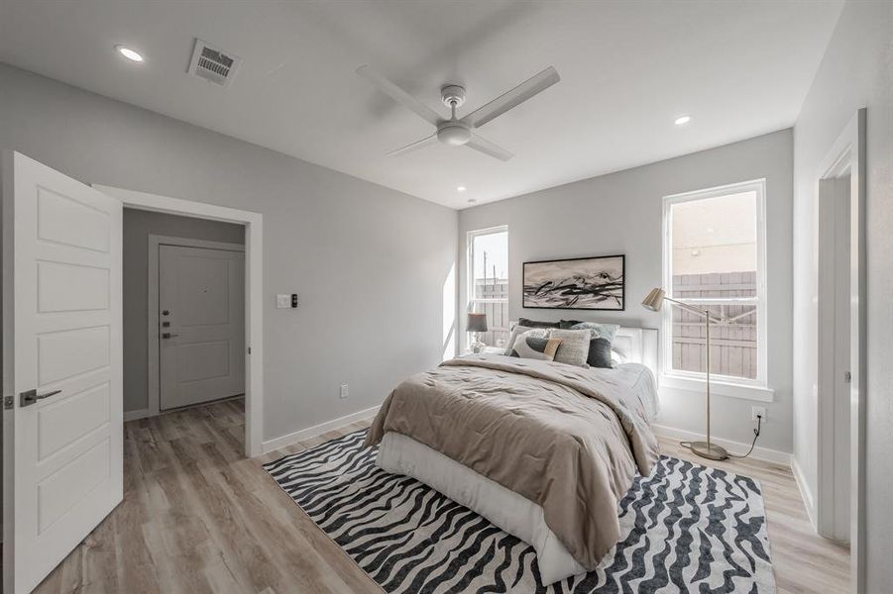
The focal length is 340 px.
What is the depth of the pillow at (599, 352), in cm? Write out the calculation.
Opposite edges: (599, 337), (599, 368)
Actual size ≈ 29.3 cm
Size in the image = 368 - 337 = 31 px
Depth = focal length * actual size / size in the image = 340 * 29.3 / 31 = 321.4 cm
